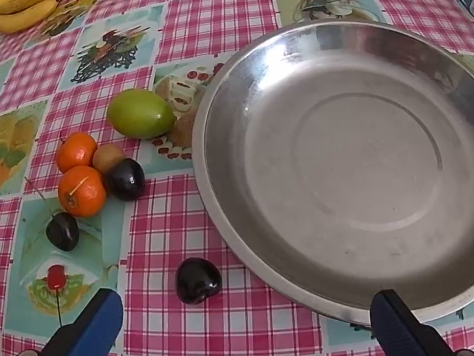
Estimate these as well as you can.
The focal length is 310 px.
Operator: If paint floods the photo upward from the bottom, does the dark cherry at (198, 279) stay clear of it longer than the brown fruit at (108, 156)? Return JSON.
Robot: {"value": "no"}
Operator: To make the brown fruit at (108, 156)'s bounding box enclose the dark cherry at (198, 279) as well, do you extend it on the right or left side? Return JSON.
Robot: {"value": "right"}
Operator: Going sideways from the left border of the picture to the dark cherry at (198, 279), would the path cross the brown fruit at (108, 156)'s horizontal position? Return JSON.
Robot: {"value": "yes"}
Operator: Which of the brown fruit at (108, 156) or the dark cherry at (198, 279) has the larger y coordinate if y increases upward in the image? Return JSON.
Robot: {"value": "the brown fruit"}
